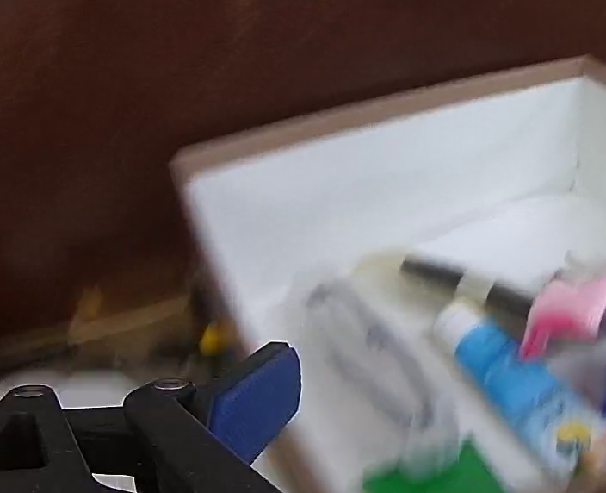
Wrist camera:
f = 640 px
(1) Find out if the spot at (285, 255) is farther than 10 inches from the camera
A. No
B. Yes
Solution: B.
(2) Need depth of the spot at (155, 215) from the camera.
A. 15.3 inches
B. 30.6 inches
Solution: A.
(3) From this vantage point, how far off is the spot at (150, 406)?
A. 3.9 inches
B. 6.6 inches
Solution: A.
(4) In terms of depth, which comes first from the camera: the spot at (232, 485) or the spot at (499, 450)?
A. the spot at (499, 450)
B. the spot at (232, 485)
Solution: B.
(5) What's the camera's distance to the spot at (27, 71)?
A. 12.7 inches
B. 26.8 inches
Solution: A.
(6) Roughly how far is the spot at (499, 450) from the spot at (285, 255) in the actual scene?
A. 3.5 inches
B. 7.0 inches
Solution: B.
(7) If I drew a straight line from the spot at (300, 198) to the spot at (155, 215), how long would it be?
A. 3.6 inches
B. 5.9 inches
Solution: A.
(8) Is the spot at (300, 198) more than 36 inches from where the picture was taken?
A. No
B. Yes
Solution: A.
